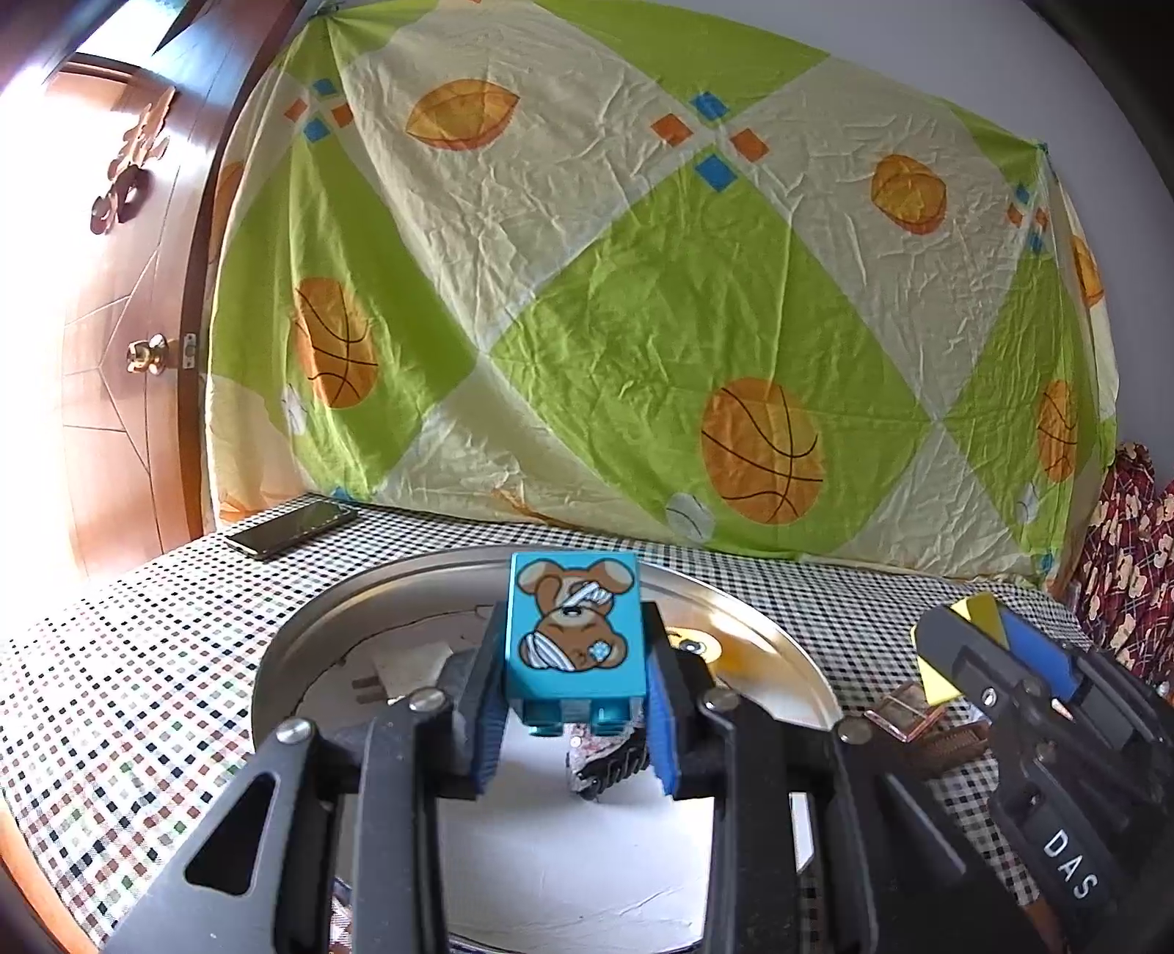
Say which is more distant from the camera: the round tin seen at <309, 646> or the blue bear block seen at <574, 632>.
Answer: The round tin.
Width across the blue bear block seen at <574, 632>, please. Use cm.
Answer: Approx. 3.1 cm.
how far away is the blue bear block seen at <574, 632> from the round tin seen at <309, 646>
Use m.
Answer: Approx. 0.182 m.
